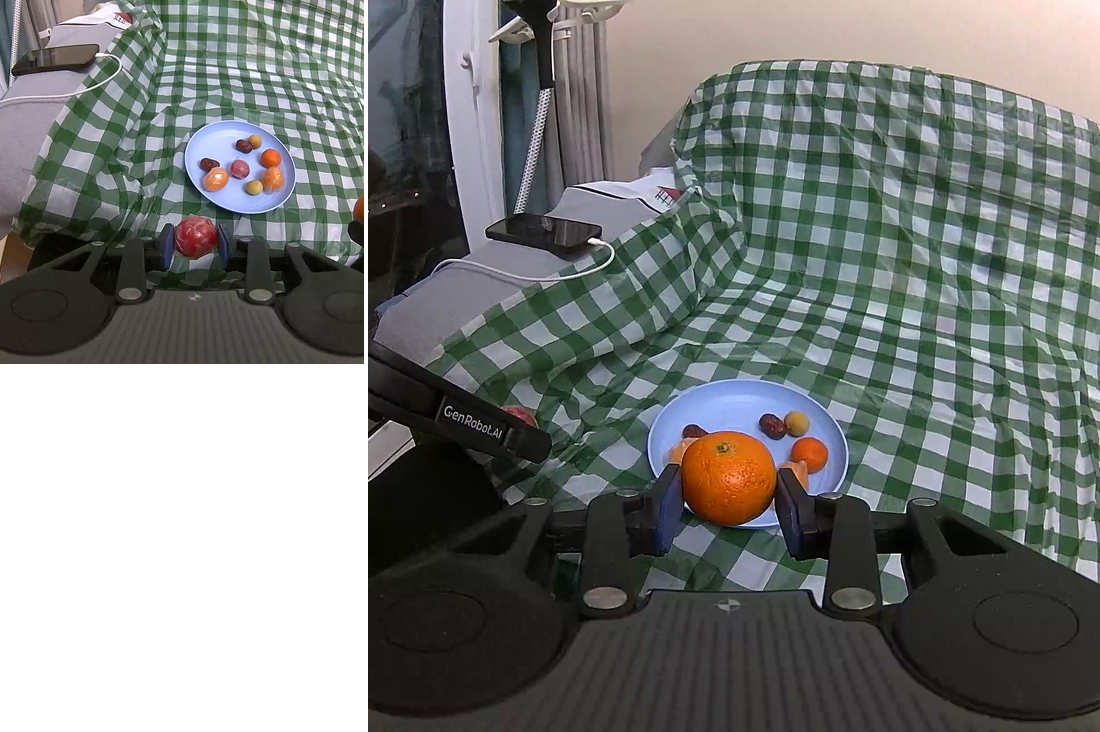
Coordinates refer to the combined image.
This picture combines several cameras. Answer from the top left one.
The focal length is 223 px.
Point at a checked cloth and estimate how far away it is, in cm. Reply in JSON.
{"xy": [323, 65], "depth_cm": 58.6}
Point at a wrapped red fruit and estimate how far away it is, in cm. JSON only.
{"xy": [196, 240], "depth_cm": 13.6}
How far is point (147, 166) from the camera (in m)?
0.374
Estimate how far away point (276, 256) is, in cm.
9.1
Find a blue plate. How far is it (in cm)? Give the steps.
Position in the image: (200, 137)
Opposite edges: (192, 136), (288, 198)
Apparent size = sqrt((288 - 192)**2 + (198 - 136)**2) = 114 px
Physical size ~ 20.0 cm
Depth = focal length * physical size / apparent size = 223 * 20.0 / 114 = 39.1 cm
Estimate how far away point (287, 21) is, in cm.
54.3
